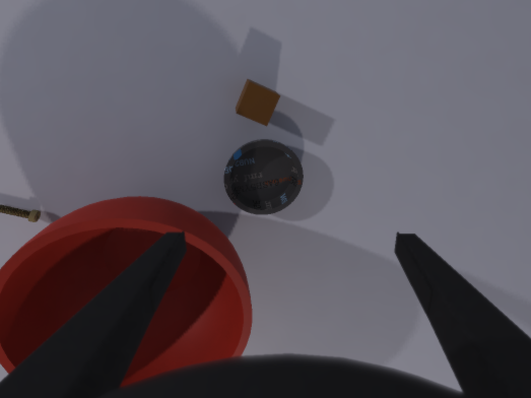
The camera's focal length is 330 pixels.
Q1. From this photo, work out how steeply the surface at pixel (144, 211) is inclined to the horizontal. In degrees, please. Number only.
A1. 87

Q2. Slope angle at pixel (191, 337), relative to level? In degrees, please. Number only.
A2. 68

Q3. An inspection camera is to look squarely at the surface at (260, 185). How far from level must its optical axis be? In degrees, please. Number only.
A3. 90

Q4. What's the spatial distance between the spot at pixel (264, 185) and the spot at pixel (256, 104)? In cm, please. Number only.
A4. 6

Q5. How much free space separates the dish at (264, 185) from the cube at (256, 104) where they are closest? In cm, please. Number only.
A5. 1

